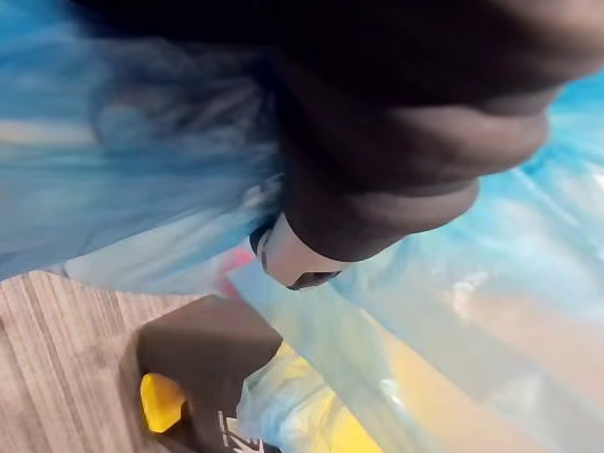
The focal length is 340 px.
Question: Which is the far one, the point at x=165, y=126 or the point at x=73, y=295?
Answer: the point at x=73, y=295

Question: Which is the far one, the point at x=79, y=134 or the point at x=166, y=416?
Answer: the point at x=166, y=416

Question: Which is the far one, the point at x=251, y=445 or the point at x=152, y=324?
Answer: the point at x=152, y=324

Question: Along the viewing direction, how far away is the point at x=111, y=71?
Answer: 0.09 metres

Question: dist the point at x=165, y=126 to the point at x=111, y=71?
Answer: 0.02 metres

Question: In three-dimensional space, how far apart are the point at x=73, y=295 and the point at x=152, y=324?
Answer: 0.16 metres

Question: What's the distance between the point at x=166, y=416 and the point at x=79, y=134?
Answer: 0.76 metres

